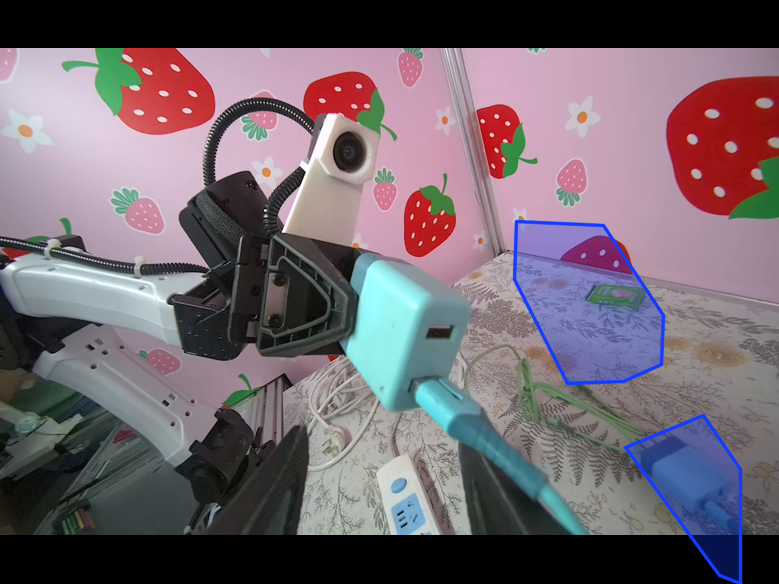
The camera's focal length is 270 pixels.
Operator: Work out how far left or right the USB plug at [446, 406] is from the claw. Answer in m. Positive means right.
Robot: +0.019
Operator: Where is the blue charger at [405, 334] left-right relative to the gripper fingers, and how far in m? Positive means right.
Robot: +0.007
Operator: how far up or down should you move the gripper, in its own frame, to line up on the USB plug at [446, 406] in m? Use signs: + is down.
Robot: -0.023
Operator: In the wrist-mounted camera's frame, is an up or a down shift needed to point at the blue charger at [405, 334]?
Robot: up
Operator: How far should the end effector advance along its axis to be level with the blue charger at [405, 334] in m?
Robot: 0.008
